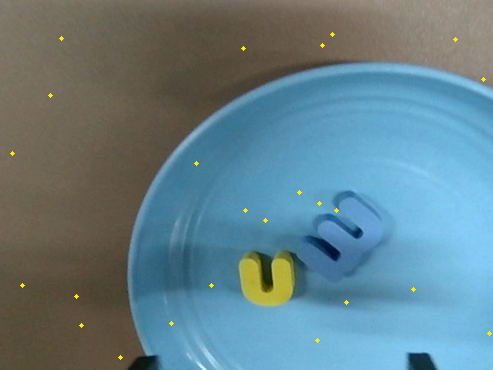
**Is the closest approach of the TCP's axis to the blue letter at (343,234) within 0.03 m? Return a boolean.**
false

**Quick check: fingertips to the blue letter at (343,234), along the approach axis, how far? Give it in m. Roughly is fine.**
0.03 m

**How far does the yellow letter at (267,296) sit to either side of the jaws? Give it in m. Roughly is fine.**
left: 0.01 m

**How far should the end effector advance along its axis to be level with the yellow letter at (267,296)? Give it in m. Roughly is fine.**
0.04 m

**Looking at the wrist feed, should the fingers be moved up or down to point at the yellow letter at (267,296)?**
up

